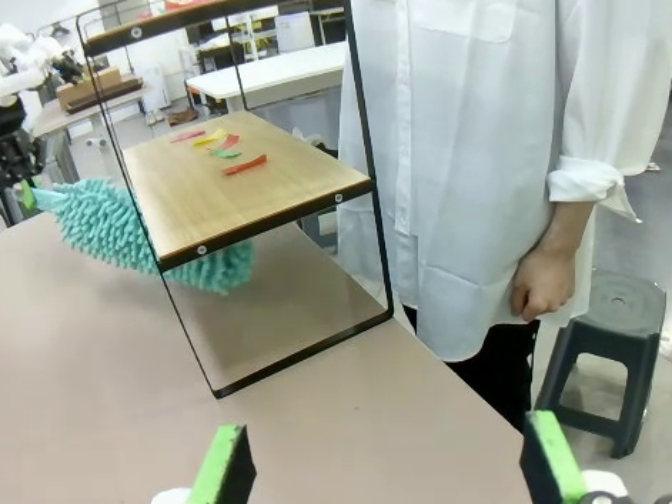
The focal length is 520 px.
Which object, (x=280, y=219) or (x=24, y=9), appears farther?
(x=24, y=9)

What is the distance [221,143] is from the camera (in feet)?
2.111

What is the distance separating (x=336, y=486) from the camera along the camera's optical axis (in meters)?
0.375

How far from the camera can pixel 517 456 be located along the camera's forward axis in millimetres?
367

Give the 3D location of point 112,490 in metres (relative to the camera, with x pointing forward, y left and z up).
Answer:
(0.396, 0.204, -0.209)

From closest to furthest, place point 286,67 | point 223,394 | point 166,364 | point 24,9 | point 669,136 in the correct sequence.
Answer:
point 223,394 < point 166,364 < point 286,67 < point 669,136 < point 24,9

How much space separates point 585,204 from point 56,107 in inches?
104.42

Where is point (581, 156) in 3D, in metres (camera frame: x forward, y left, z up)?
(0.539, -0.281, 0.114)

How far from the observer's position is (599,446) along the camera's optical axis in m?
1.185

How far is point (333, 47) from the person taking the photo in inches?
91.99

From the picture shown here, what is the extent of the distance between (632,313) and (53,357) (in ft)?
3.941

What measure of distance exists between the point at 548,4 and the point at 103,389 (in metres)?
0.632

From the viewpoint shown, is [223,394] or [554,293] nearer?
[223,394]

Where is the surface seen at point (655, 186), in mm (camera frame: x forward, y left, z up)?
(2363, -1698, 376)

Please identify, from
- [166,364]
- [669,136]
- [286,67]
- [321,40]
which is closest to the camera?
[166,364]

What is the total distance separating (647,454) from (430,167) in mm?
1082

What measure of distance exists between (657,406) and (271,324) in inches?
49.68

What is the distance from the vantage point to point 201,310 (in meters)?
0.614

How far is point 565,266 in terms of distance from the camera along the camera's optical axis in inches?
23.11

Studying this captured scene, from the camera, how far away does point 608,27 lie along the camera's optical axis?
448 mm

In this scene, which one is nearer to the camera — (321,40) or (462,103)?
(462,103)

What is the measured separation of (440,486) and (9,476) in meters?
0.425

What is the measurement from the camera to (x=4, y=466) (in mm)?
428
